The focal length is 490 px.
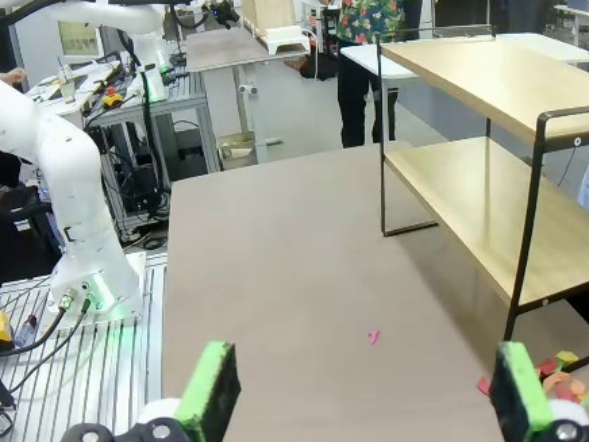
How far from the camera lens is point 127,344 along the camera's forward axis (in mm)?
896

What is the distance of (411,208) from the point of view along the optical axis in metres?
0.928

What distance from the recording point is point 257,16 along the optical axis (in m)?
2.523

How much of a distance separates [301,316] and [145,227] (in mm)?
2090

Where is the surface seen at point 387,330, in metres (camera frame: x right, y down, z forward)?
(0.129, 0.155, 0.669)

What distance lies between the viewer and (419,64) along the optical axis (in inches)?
22.55

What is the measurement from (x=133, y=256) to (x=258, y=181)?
352mm

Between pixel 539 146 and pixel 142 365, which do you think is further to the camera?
pixel 142 365

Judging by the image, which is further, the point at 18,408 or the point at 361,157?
the point at 361,157

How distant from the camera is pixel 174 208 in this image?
1046 mm

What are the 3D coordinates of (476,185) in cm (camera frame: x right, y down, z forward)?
(25.6, -4.9, 65.6)

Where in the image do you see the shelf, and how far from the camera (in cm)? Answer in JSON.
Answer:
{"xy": [496, 83], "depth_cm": 48.5}

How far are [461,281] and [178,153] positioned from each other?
8.153 ft

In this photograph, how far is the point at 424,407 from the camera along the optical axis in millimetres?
547

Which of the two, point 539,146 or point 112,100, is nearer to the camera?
point 539,146

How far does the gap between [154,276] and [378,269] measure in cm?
54.0

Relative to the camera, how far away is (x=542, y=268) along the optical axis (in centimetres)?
48.9

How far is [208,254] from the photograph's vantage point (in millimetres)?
881
